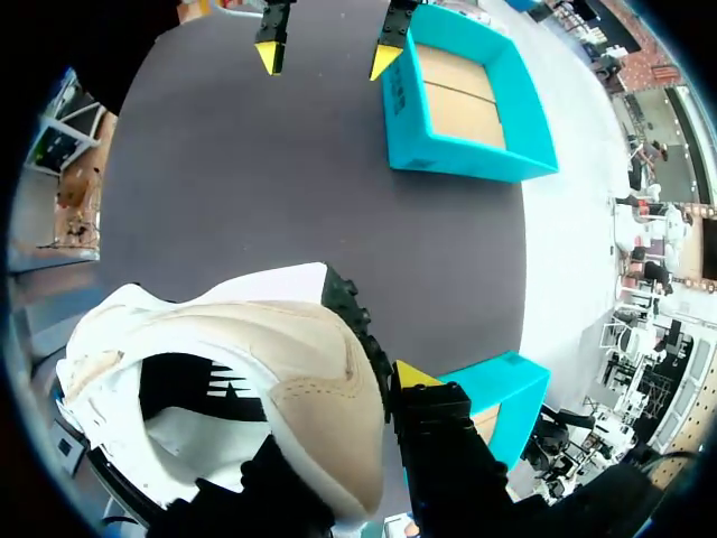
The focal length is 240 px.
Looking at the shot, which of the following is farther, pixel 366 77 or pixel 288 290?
pixel 366 77

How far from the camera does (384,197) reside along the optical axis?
38.0 cm

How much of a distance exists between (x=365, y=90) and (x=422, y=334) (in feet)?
1.574

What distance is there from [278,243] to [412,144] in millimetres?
247

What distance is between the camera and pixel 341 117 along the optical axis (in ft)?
1.123

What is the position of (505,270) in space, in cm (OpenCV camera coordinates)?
(29.0, -1.1, 46.8)

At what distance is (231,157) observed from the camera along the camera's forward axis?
0.304 m

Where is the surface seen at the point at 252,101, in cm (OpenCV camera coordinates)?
(-22.1, -31.3, 29.5)

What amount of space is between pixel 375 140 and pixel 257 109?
0.226m

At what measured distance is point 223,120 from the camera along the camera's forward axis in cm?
28.6

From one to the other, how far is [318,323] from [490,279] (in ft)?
1.496

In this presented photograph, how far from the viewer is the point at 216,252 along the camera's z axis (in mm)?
318

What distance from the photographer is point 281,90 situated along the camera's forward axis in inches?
12.03

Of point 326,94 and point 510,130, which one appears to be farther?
point 510,130

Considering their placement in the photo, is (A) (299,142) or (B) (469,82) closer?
(A) (299,142)

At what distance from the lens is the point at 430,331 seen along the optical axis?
43.3 cm

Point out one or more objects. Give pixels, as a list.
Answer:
- shoe (224, 369)

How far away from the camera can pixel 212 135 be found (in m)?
0.285
